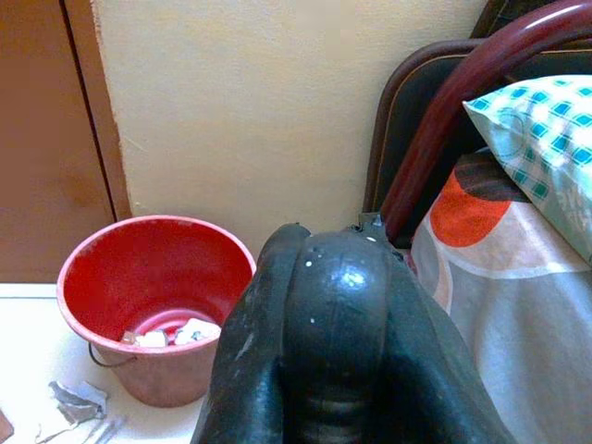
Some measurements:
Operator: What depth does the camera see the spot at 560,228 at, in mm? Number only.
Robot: 354
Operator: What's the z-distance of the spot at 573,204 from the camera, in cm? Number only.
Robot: 32.9
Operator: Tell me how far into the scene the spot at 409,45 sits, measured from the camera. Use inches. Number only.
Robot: 20.2
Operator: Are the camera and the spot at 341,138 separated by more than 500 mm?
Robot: yes
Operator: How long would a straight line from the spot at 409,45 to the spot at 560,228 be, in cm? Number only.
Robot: 31.0
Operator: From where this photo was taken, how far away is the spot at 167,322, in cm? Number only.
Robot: 76.2
